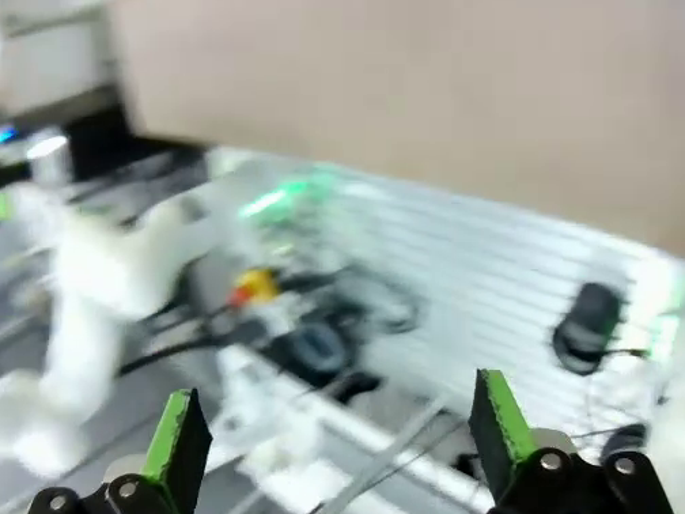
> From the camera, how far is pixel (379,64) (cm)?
~50.6 cm.
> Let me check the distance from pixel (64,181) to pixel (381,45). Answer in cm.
~155.7 cm.
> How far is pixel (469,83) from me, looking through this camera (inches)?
~17.7 in.
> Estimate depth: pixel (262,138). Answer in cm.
~67.7 cm.
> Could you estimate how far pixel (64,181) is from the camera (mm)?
~1621 mm.
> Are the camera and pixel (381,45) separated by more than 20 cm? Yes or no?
Yes.
